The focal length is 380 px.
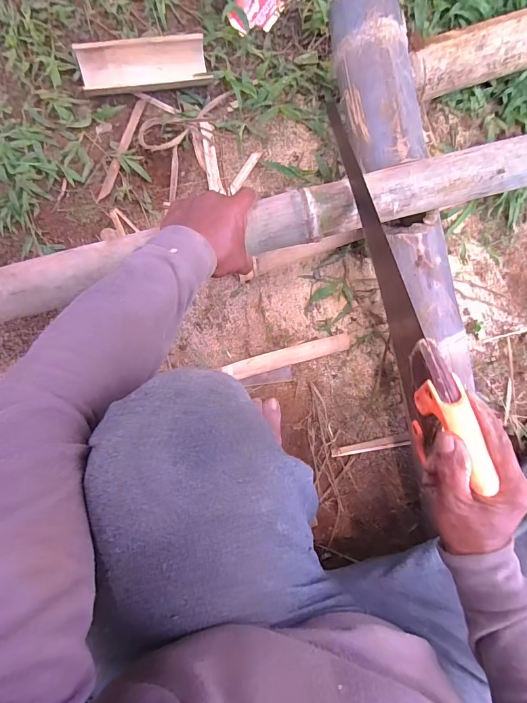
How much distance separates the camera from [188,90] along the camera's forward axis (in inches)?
25.12

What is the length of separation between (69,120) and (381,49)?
1.550 ft

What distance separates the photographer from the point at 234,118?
2.135 ft

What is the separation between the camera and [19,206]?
1.866 ft

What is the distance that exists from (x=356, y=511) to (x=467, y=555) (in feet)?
0.991

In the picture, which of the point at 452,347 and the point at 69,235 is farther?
the point at 69,235

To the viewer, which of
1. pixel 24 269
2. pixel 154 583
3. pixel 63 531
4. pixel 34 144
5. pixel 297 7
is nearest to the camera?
pixel 63 531

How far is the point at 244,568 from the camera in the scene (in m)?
0.222

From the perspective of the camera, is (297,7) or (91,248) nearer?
(91,248)

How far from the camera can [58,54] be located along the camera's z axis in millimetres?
601

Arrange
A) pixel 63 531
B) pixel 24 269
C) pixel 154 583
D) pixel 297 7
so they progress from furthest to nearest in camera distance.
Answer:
pixel 297 7, pixel 24 269, pixel 154 583, pixel 63 531

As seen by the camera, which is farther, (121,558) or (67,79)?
(67,79)

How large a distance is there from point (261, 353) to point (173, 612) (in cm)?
43.1

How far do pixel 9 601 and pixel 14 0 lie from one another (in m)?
0.842

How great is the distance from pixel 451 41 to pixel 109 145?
56.5cm

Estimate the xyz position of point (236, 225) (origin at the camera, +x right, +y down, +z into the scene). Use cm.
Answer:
(-3.0, -14.1, 42.4)

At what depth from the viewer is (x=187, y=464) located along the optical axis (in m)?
0.195

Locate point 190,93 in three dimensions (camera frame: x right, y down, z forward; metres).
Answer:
(-0.124, -0.435, 0.638)

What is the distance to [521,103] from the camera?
0.674 metres

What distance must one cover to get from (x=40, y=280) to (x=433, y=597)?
58.0 centimetres

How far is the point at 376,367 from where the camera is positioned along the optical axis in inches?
24.96

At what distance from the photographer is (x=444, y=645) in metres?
0.397

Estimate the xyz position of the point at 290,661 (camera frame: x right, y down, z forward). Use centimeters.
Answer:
(1.5, 17.4, 21.3)
